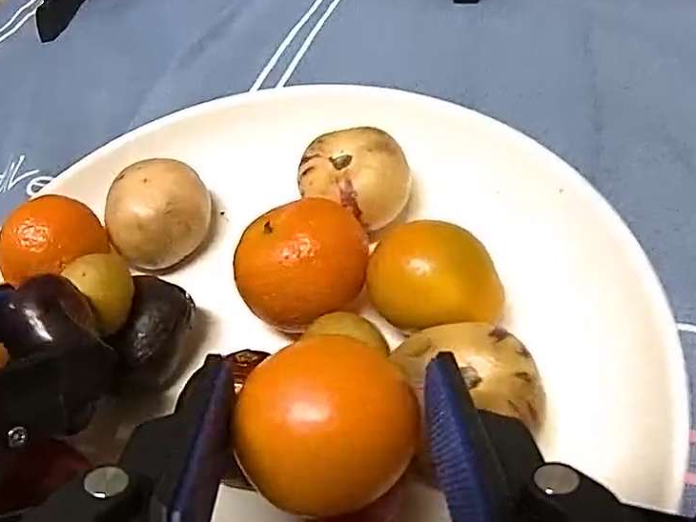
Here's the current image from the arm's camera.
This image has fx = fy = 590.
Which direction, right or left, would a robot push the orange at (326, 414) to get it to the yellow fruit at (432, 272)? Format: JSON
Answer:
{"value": "right"}
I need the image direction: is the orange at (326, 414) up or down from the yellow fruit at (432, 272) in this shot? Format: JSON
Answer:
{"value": "down"}
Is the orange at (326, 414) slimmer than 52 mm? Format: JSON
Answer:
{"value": true}
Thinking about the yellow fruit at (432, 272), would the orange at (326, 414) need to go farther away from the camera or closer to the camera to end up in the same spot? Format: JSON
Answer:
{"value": "farther"}
